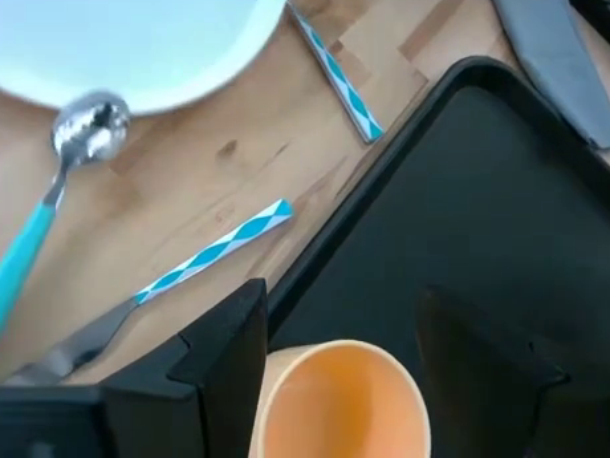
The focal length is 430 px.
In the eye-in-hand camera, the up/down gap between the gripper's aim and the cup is 14.3 cm down.
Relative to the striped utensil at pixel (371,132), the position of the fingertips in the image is lower.
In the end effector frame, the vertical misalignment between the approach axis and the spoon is 2.4 cm up.
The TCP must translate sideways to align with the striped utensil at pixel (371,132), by 4.7 cm to the right.
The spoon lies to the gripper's left.
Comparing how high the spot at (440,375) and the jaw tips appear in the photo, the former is lower.
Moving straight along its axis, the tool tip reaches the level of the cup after 11.3 cm.
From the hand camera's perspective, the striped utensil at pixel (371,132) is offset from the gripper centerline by 0.4 cm up.
